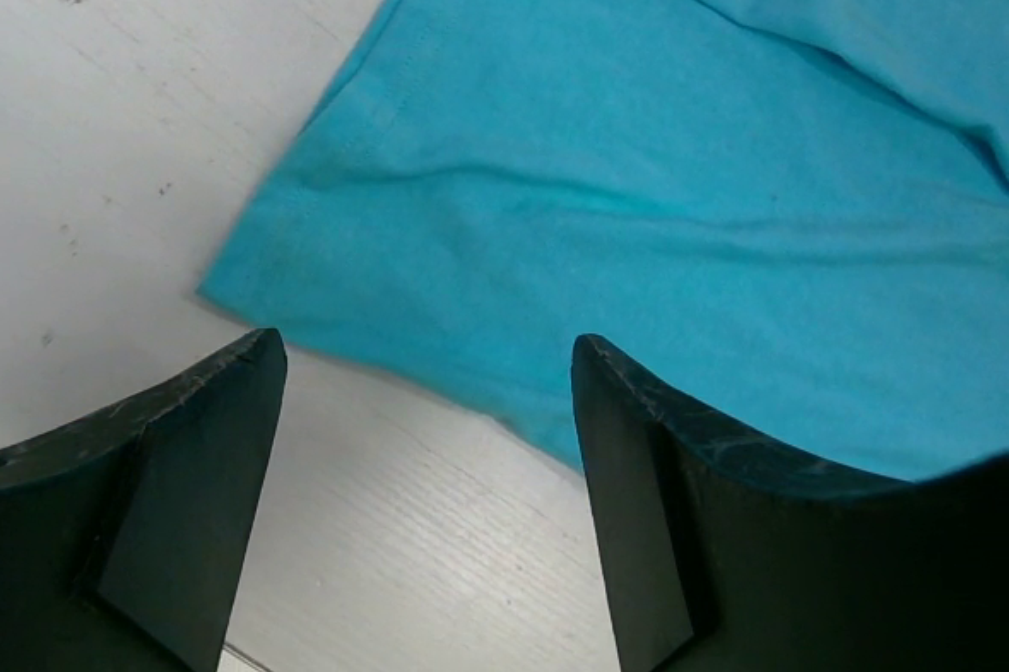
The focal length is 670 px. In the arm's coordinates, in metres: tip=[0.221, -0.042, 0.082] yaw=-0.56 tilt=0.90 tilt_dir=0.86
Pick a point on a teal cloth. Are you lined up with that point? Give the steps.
Teal cloth: pixel (691, 125)
Where the gripper would land if lowered straight down: (395, 324)
Offset right in the image ≈ 0.102 m
Offset up in the image ≈ 0.067 m
Image right, in the arm's axes = (cos(yaw), sin(yaw)) = (cos(-0.56), sin(-0.56)) = (0.847, -0.531)
Image up, in the arm's axes = (-sin(yaw), cos(yaw)) = (0.531, 0.847)
Move = offset right × image right + offset up × image up = 0.102 × (0.847, -0.531) + 0.067 × (0.531, 0.847) = (0.122, 0.003) m
Goal = tip + move = (0.221, -0.042) + (0.122, 0.003) = (0.343, -0.039) m
Distance to move = √(0.122² + 0.003²) = 0.122 m
Lined up (within 0.02 m)? 0.122 ≥ 0.02, so no
